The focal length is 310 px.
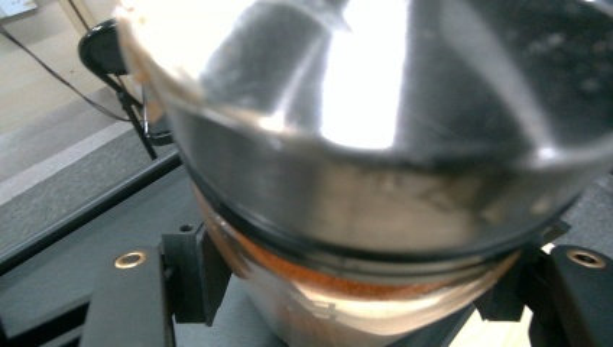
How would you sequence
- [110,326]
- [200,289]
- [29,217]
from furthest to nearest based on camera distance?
1. [29,217]
2. [200,289]
3. [110,326]

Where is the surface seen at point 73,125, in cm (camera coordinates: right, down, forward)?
(-137.5, -28.7, 183.1)

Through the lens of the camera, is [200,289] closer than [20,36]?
Yes

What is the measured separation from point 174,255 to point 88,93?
2.271 metres

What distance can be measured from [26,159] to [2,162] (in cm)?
12.0

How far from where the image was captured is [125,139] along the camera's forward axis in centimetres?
177.4

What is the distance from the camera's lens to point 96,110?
1904mm

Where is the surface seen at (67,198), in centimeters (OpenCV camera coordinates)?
(-118.7, 12.4, 154.3)

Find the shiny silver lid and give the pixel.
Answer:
(376,109)

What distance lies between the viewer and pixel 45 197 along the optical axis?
1546mm

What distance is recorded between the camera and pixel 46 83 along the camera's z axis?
1701 millimetres

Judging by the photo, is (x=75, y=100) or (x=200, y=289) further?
(x=75, y=100)

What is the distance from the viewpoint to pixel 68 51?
5.561 ft

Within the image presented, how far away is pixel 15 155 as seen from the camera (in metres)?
1.695

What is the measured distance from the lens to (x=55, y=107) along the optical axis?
180.5 centimetres

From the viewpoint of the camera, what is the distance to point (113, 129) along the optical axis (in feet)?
5.965

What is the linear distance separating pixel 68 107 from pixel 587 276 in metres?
2.422

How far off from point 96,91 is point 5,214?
0.821 meters
